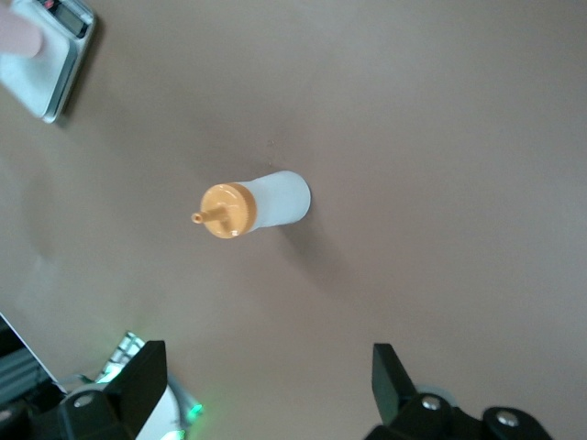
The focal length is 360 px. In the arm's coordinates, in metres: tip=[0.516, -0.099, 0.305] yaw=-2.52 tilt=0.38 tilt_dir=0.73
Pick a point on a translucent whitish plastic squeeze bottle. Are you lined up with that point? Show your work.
Translucent whitish plastic squeeze bottle: at (276, 199)
Spot straight below the gripper: (375, 232)
Offset right in the picture ≈ -0.095 m
Offset up in the picture ≈ 0.048 m
Picture right, in the arm's axes = (cos(yaw), sin(yaw)) = (cos(-2.52), sin(-2.52)) = (-0.813, -0.582)
Picture up, in the arm's axes = (-sin(yaw), cos(yaw)) = (0.582, -0.813)
Move = offset right * picture right + offset up * picture up = -0.095 * (-0.813, -0.582) + 0.048 * (0.582, -0.813) = (0.105, 0.016) m
Goal = tip + move = (0.516, -0.099) + (0.105, 0.016) = (0.621, -0.083) m
Length of the move = sqrt(0.105^2 + 0.016^2) = 0.106 m
Lined up (within 0.02 m)? 0.106 >= 0.02, so no
